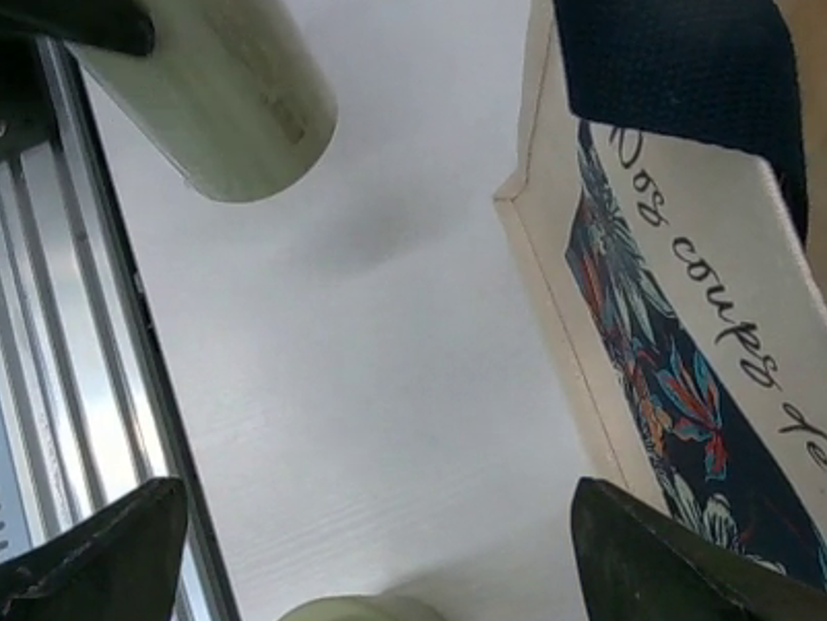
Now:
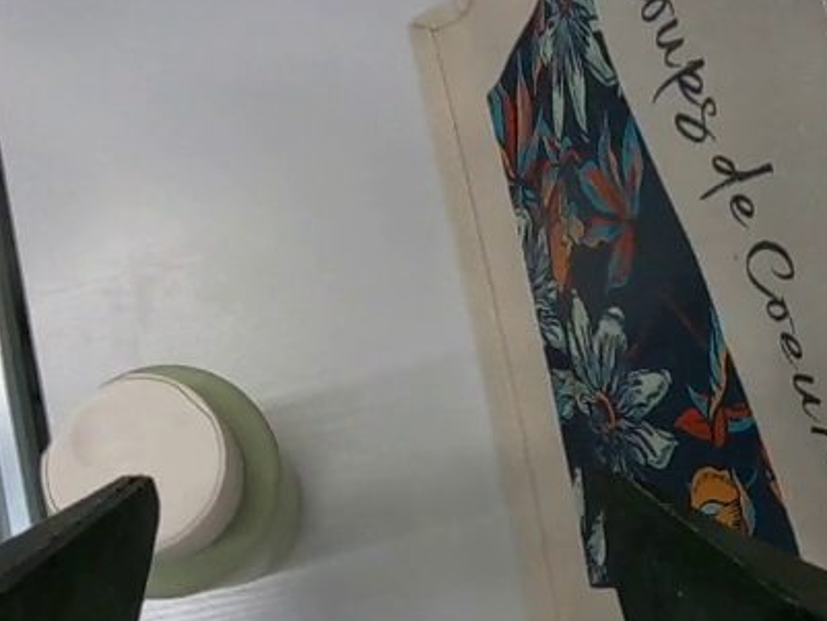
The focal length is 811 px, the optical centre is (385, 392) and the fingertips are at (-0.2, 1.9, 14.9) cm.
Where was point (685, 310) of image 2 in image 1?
[789, 518]
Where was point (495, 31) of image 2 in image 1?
[556, 207]
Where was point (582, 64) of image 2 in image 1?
[638, 290]
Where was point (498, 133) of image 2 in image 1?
[579, 287]
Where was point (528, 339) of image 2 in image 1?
[645, 477]
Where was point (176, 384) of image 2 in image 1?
out of view
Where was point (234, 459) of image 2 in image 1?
out of view
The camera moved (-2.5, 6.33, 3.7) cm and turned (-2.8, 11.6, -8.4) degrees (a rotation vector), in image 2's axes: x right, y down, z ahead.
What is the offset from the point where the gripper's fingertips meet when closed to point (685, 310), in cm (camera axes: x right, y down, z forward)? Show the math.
Match in image 1: (789, 518)
Lens distortion: small
With the camera's turn undone = (789, 518) rotated by (2.8, -11.6, 8.4) degrees = (581, 512)
Disparity in y = 512 - 310 = 202 px
Pixels from centre = 512 - 392 = 120 px
Depth = (focal length * move down - pixels from centre * move ahead) / disparity = (811 * 6.33 - 120 * 3.7) / 202 = (5133.63 - 444) / 202 = 4689.63 / 202 = 23.2 cm
Right of the camera = (x - centre x) * depth / focal length = (685 - 385) * 23.2 / 811 = 8.6 cm
Down from the camera = (y - centre y) * depth / focal length = (310 - 392) * 23.2 / 811 = -2.3 cm
Offset = (right, down, depth) - fingertips = (8.6, -2.3, 23.2) - (-0.2, 1.9, 14.9) = (8.8, -4.2, 8.3) cm
Would the fingertips close on that exact spot? no
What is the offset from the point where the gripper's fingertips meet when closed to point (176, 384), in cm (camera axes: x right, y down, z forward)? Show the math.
Match in image 1: out of view, so can't triangulate
Estimated depth ≈ 21.2 cm
Right of the camera = (x - centre x) * depth / focal length = (176 - 385) * 21.2 / 811 = -5.5 cm
Down from the camera = (y - centre y) * depth / focal length = (384 - 392) * 21.2 / 811 = -0.2 cm
Offset = (right, down, depth) - fingertips = (-5.5, -0.2, 21.2) - (-0.2, 1.9, 14.9) = (-5.3, -2.1, 6.3) cm
Would the fingertips close on that exact spot? no
